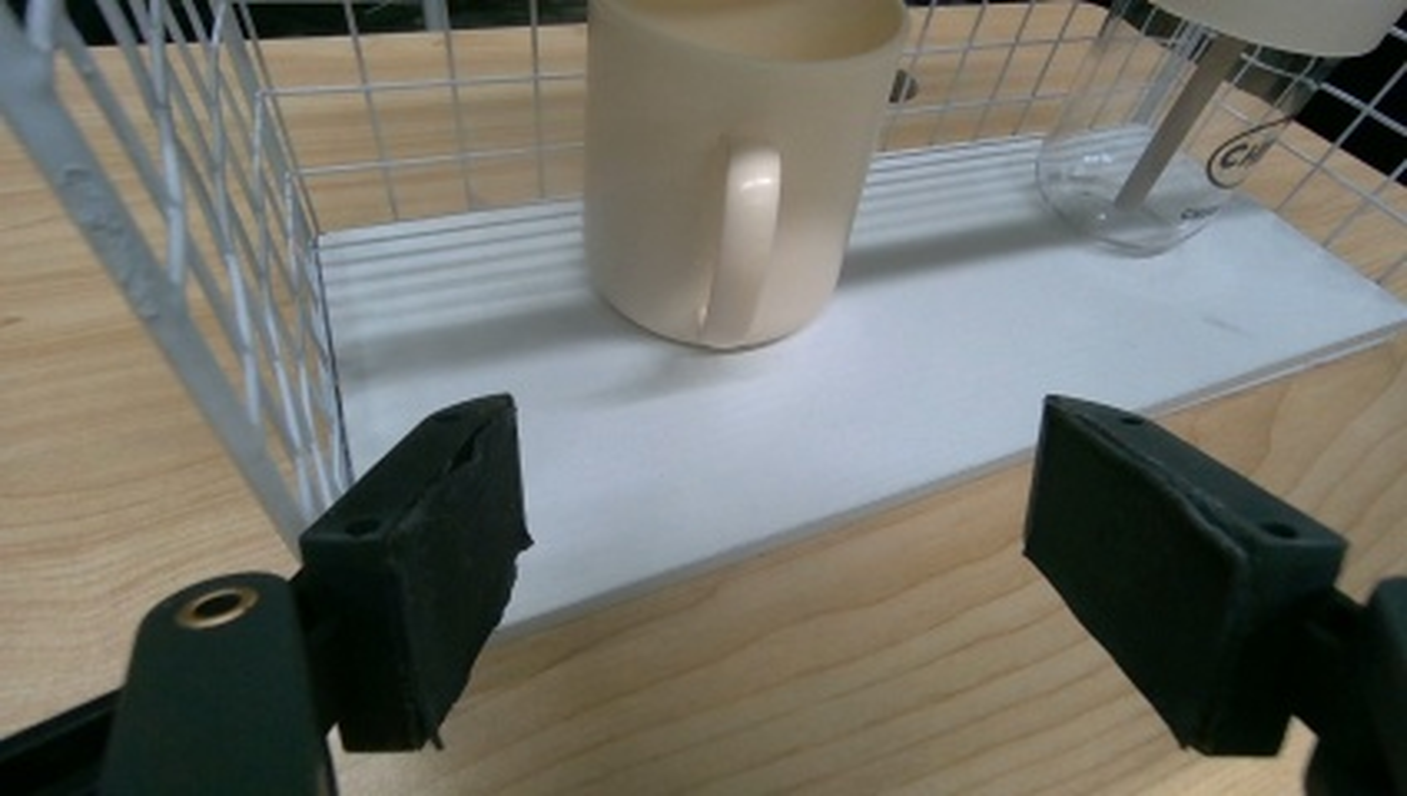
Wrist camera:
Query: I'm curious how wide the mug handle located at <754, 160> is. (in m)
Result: 0.012 m
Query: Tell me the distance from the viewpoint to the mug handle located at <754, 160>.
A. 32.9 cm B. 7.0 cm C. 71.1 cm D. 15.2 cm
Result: D. 15.2 cm
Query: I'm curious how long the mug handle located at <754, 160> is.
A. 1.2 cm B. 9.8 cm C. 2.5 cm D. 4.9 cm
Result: D. 4.9 cm
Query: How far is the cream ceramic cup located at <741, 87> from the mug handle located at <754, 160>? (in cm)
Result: 2.1 cm
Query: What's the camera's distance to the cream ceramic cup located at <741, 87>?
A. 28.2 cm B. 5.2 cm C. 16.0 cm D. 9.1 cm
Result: C. 16.0 cm
